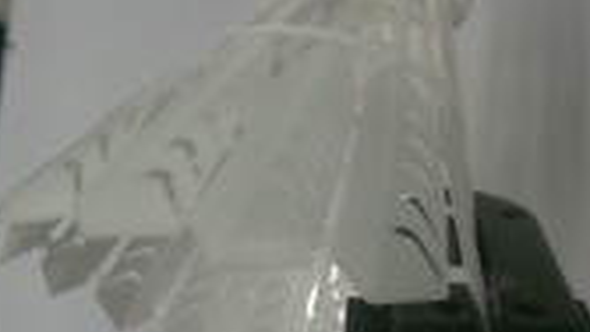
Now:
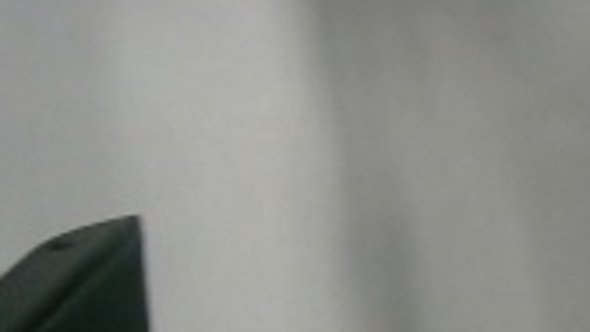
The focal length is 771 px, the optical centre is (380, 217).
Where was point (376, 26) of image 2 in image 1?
[576, 20]
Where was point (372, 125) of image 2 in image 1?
[549, 123]
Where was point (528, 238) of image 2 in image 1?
out of view
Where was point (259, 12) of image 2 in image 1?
out of view
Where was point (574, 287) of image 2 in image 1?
out of view
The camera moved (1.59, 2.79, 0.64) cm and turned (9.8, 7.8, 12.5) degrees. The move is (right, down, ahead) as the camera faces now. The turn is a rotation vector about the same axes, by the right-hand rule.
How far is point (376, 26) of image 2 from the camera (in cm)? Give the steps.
Match in image 1: (576, 20)
Lens distortion: small
Without the rotation = (576, 20) rotated by (-9.8, -7.8, -12.5) degrees = (433, 133)
Shift in y = 133 − 26 = 107 px
Pixels from centre = 133 − 217 = -84 px
Depth = (focal length × move down − pixels from centre × move ahead) / shift = (771 × 2.79 − (-84) × 0.64) / 107 = (2151.09 − (-53.76)) / 107 = 2204.85 / 107 = 20.6 cm
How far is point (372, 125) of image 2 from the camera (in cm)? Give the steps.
Match in image 1: (549, 123)
Lens distortion: small
Without the rotation = (549, 123) rotated by (-9.8, -7.8, -12.5) degrees = (432, 233)
Shift in y = 233 − 125 = 108 px
Pixels from centre = 233 − 217 = 16 px
Depth = (focal length × move down − pixels from centre × move ahead) / shift = (771 × 2.79 − 16 × 0.64) / 108 = (2151.09 − 10.24) / 108 = 2140.85 / 108 = 19.8 cm
